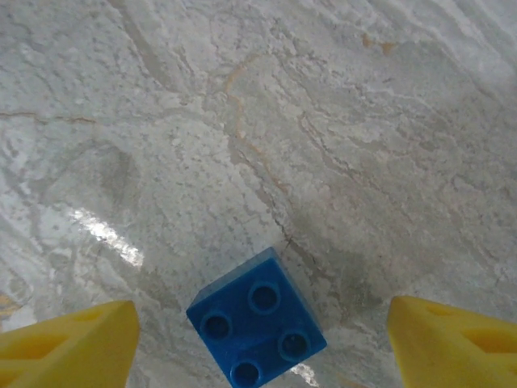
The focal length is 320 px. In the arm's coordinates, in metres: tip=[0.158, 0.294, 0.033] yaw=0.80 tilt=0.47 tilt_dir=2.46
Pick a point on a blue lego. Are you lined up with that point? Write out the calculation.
Blue lego: at (252, 318)
Spot straight below the gripper: (263, 313)
Gap right in the picture ≈ -0.003 m
Gap up in the picture ≈ 0.000 m
Picture right, in the arm's axes = (cos(yaw), sin(yaw)) = (cos(0.80), sin(0.80)) = (0.697, 0.717)
Picture up, in the arm's axes = (-sin(yaw), cos(yaw)) = (-0.717, 0.697)
Move = gap right × picture right + gap up × picture up = -0.003 × (0.697, 0.717) + 0.000 × (-0.717, 0.697) = (-0.002, -0.002) m
Goal = tip + move = (0.158, 0.294) + (-0.002, -0.002) = (0.156, 0.292) m
Length of the move = √((-0.002)² + (-0.002)²) = 0.003 m
Lined up (within 0.02 m)? 0.003 < 0.02, so yes
